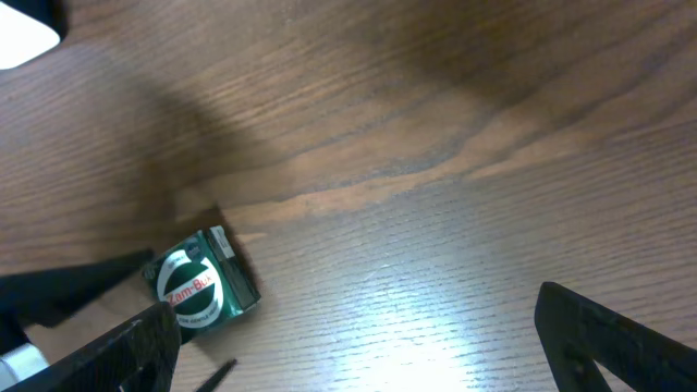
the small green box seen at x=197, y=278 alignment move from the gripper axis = left by 0.102 metres, down by 0.081 metres
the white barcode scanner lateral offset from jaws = left by 0.238 metres
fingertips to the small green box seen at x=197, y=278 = 0.179 metres
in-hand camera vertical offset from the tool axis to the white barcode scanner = up by 0.082 metres
